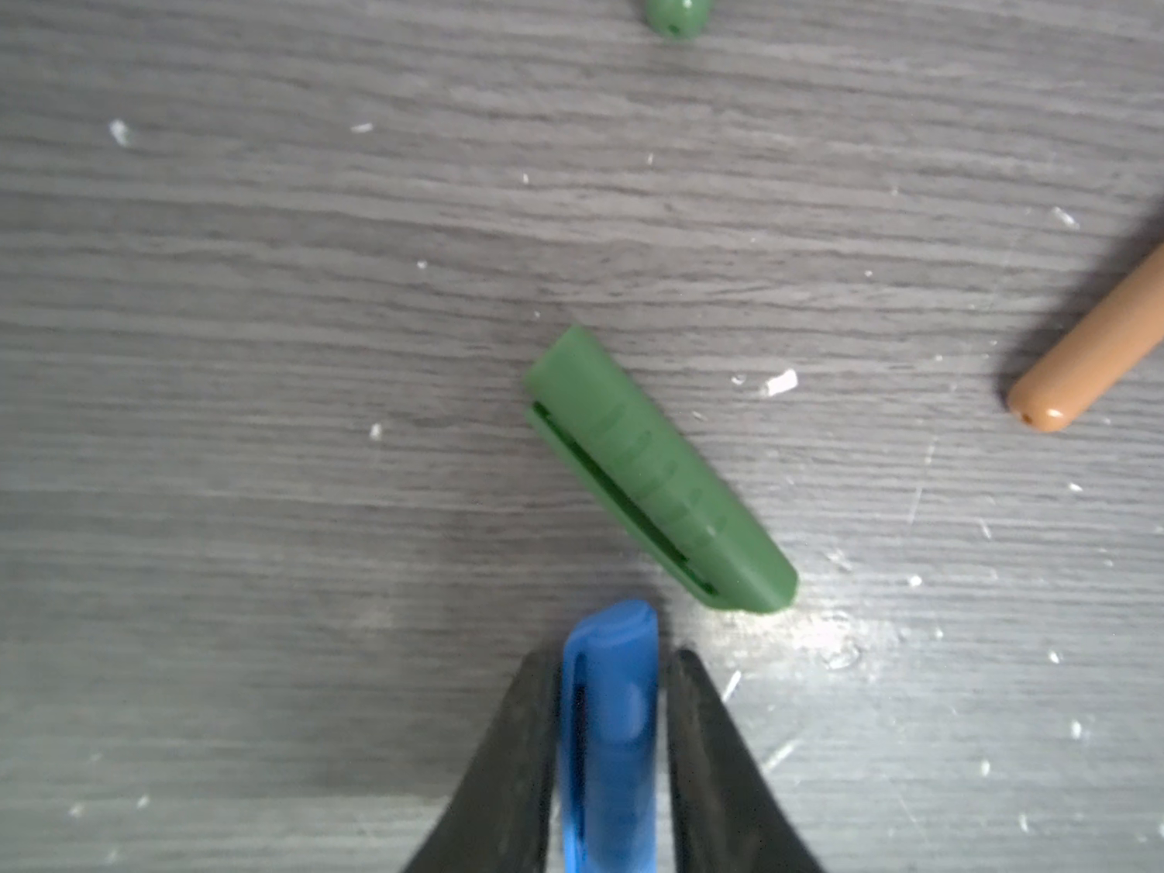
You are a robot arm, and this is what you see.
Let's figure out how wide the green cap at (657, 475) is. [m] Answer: 0.017 m
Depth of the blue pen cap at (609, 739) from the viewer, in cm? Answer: 7.9 cm
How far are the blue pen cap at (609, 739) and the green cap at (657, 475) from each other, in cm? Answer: 3.8 cm
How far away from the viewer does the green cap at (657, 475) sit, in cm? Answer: 8.3 cm
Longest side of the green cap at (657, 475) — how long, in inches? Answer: 2.2 in
